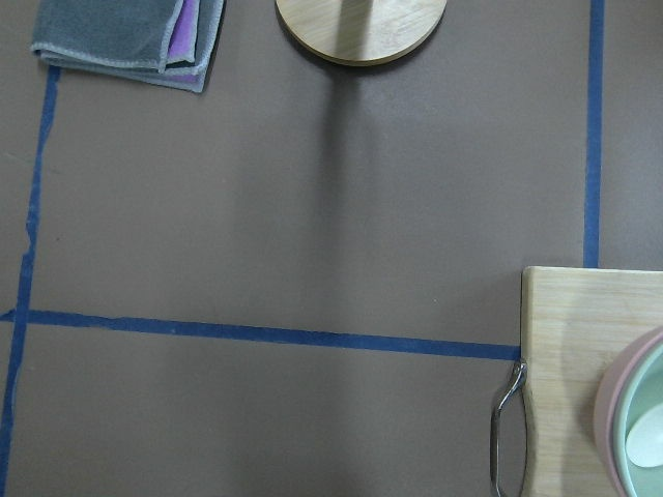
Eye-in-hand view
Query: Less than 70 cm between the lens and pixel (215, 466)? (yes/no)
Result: Yes.
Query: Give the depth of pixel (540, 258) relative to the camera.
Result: 33.3 cm.
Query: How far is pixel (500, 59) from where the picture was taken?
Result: 34.7 cm.
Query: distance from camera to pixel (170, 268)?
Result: 34.6 cm.
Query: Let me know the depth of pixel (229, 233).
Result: 34.6 cm.
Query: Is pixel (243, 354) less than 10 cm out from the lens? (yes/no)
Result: No.
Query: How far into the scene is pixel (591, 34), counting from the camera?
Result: 34.6 cm.
